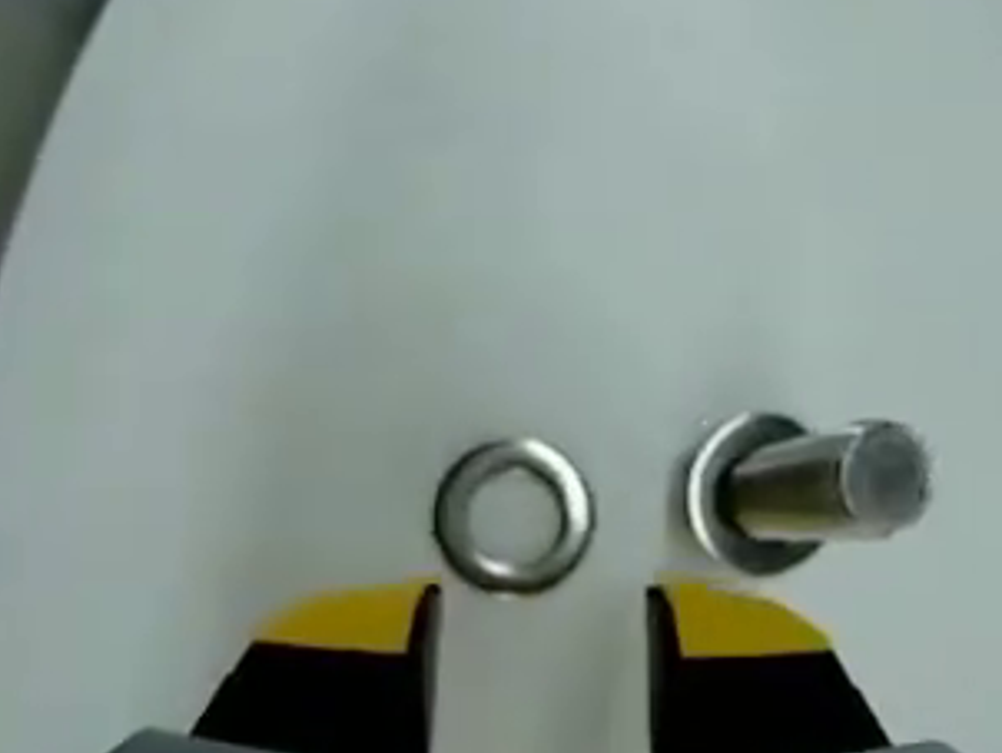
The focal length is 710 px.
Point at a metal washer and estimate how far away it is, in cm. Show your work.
Position in the image: (519, 456)
Opposite edges: (436, 515), (592, 515)
Span in the image = 592 − 436 = 156 px
Physical span ≈ 3.5 cm
Depth = focal length × physical span / span in the image = 710 × 3.5 / 156 = 15.9 cm
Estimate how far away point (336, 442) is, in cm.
15.5
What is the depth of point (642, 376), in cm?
16.2
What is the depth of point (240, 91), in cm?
18.6
